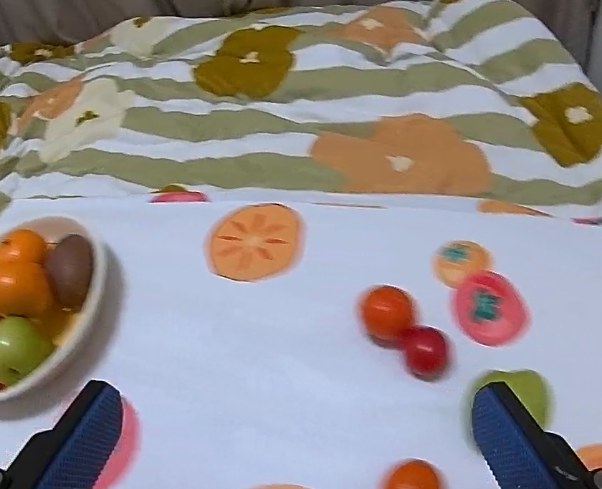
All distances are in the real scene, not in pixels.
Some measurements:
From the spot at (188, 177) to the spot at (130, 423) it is 0.54 meters.
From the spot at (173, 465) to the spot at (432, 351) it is 0.18 meters.
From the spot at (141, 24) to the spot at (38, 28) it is 0.53 meters.
